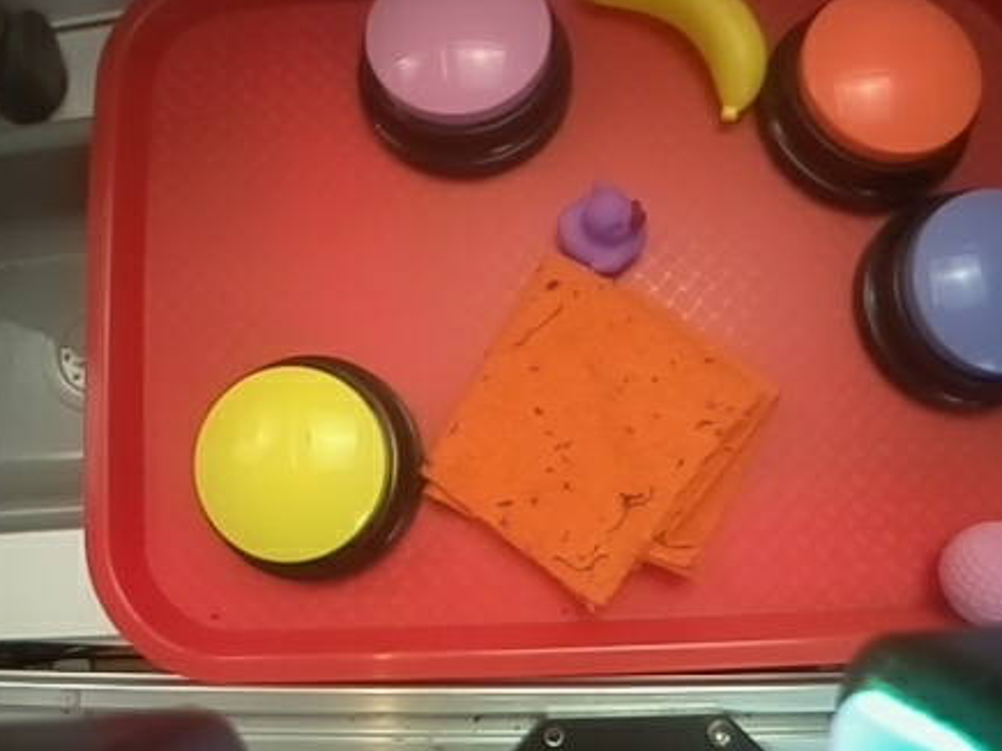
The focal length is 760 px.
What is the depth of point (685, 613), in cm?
29.2
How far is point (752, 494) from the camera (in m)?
0.295
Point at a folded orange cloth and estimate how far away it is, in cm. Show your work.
Location: (600, 436)
Edges: (531, 560), (674, 315)
Span in the image = sqrt((674 - 531)**2 + (560 - 315)**2) = 284 px
Actual span ~ 10.5 cm
Distance from the camera = focal length * actual span / span in the image = 760 * 10.5 / 284 = 28.1 cm
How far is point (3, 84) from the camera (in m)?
0.291
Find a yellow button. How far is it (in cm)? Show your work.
Location: (298, 464)
Edges: (194, 468), (420, 468)
Span in the image = 420 - 194 = 226 px
Actual span ~ 7.9 cm
Distance from the camera = focal length * actual span / span in the image = 760 * 7.9 / 226 = 26.6 cm
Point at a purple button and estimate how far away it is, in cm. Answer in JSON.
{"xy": [991, 282], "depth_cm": 26.8}
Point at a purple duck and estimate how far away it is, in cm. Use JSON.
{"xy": [600, 229], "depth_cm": 28.2}
